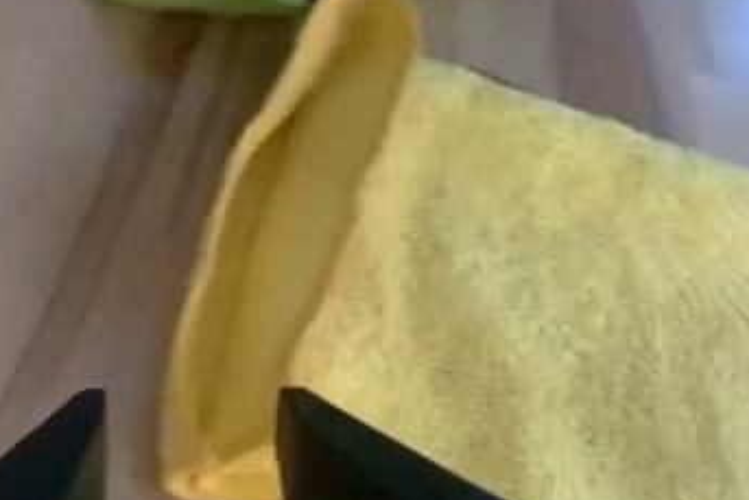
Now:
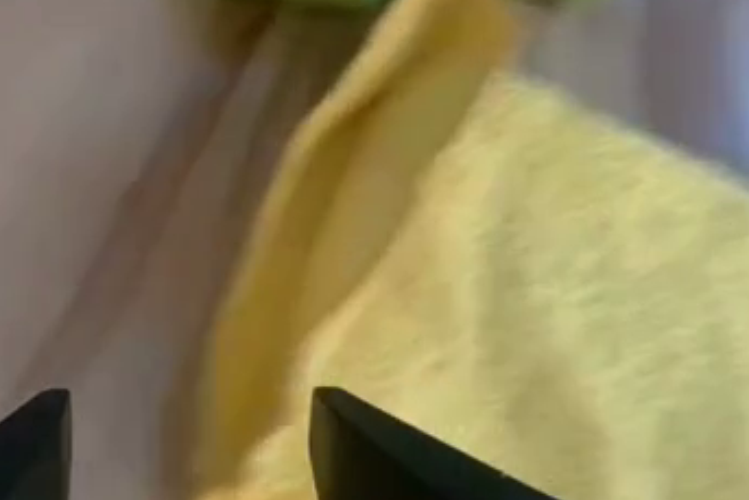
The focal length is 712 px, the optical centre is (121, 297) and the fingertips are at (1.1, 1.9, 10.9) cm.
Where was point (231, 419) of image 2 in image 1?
[192, 408]
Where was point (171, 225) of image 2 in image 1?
[126, 234]
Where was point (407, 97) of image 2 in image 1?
[331, 100]
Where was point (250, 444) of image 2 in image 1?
[209, 425]
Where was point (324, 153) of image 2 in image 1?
[259, 158]
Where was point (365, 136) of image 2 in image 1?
[296, 139]
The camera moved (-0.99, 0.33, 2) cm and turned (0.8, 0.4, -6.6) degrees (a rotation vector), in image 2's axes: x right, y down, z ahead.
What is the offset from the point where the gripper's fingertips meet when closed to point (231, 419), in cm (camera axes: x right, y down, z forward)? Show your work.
Match in image 1: (192, 408)
Lens distortion: small
With the camera's turn undone = (192, 408) rotated by (-0.8, -0.4, 6.6) degrees = (173, 425)
Shift in x = 173 - 231 = -58 px
Pixels from centre = 173 - 121 = 52 px
Depth = (focal length * move right - pixels from centre * move ahead) / shift = (712 * (-0.99) - 52 * 2) / (-58) = (-704.88 - 104) / (-58) = -808.88 / (-58) = 13.9 cm
Right of the camera = (x - centre x) * depth / focal length = (231 - 121) * 13.9 / 712 = 2.1 cm
Down from the camera = (y - centre y) * depth / focal length = (419 - 297) * 13.9 / 712 = 2.4 cm
From the fingertips = (right, down, depth) - fingertips = (2.1, 2.4, 13.9) - (1.1, 1.9, 10.9) = (1.0, 0.5, 3.0) cm
Between the fingers? no
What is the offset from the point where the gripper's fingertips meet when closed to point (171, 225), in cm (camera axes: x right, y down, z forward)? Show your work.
Match in image 1: (126, 234)
Lens distortion: small
With the camera's turn undone = (126, 234) rotated by (-0.8, -0.4, 6.6) degrees = (128, 245)
Shift in x = 128 - 171 = -43 px
Pixels from centre = 128 - 121 = 7 px
Depth = (focal length * move right - pixels from centre * move ahead) / shift = (712 * (-0.99) - 7 * 2) / (-43) = (-704.88 - 14) / (-43) = -718.88 / (-43) = 16.7 cm
Right of the camera = (x - centre x) * depth / focal length = (171 - 121) * 16.7 / 712 = 1.2 cm
Down from the camera = (y - centre y) * depth / focal length = (225 - 297) * 16.7 / 712 = -1.7 cm
From the fingertips = (right, down, depth) - fingertips = (1.2, -1.7, 16.7) - (1.1, 1.9, 10.9) = (0.1, -3.6, 5.8) cm
Between the fingers? no
